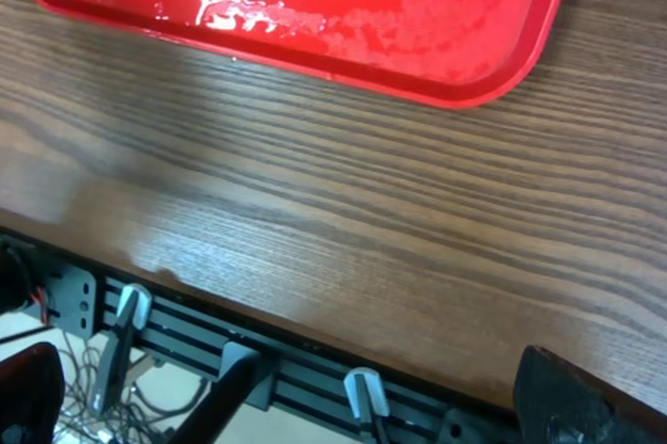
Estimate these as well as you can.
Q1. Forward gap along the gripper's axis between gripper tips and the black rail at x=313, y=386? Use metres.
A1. 0.21 metres forward.

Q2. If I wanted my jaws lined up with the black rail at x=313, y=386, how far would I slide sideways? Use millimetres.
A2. Should be 19 millimetres to the right.

